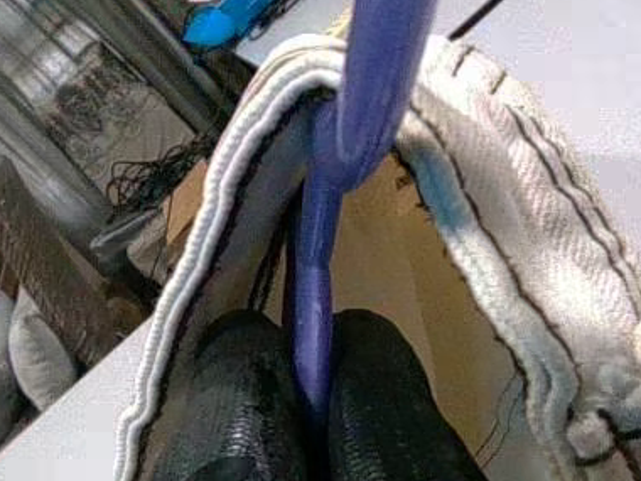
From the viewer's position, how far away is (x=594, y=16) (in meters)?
0.465

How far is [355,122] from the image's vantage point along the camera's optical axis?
6.7cm

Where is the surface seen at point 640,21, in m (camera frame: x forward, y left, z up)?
(0.419, -0.181, 0.124)

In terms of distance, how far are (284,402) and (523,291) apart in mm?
32

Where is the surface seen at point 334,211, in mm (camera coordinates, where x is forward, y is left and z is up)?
(81, -1, 3)

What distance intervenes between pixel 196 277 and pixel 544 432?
1.84 inches

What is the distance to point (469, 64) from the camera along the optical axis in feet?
0.379

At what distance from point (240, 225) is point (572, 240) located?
43mm

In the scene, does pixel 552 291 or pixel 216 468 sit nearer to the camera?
pixel 216 468

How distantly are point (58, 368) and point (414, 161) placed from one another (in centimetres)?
137.3

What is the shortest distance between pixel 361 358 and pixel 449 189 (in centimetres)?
2.3

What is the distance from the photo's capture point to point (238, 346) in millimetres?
82

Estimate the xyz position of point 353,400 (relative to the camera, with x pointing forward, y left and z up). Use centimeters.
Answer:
(7.4, -0.3, -1.8)

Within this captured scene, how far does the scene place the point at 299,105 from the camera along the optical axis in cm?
7.5

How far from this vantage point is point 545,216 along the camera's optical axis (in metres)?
0.091

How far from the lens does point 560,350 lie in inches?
3.24

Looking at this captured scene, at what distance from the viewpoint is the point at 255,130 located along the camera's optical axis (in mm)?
76

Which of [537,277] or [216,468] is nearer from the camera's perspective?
[216,468]

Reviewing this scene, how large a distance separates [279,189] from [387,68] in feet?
0.078

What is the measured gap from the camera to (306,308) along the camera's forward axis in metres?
0.084
